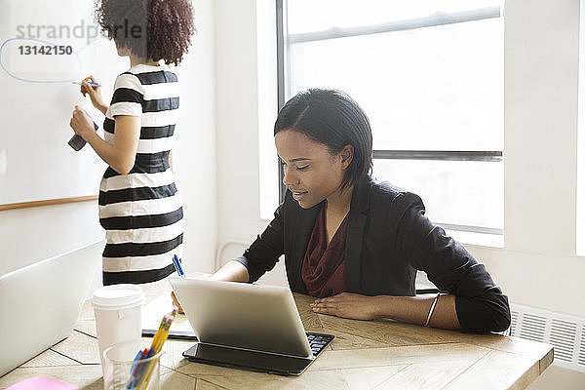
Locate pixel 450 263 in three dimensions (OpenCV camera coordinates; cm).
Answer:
(36, 15, 138)

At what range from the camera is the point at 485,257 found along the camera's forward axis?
2324mm

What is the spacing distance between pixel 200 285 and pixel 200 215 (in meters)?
2.09

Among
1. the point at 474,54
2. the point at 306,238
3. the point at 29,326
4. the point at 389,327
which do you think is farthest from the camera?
the point at 474,54

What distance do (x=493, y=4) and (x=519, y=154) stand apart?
71cm

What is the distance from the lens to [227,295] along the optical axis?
1115 millimetres

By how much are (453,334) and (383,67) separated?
1.82m

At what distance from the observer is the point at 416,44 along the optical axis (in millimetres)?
2738

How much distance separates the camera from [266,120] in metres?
3.17

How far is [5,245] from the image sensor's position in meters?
2.29

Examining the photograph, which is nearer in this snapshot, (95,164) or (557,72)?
(557,72)

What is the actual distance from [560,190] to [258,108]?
1535 mm

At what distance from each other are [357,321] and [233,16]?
220 centimetres

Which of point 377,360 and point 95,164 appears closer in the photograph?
point 377,360

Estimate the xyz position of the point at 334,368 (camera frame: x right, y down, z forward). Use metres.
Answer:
(0.08, 0.31, 1.08)

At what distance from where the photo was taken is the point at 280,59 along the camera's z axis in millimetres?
3217

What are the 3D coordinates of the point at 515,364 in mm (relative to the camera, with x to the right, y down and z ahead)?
(401, 305, 1103)

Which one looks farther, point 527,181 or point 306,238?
point 527,181

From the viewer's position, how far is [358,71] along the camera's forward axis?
9.66ft

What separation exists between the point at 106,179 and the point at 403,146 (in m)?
1.39

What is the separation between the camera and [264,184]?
3156 millimetres

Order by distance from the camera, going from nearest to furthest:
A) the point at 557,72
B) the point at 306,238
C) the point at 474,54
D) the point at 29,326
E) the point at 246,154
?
the point at 29,326 < the point at 306,238 < the point at 557,72 < the point at 474,54 < the point at 246,154

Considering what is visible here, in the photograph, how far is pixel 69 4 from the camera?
8.09 ft
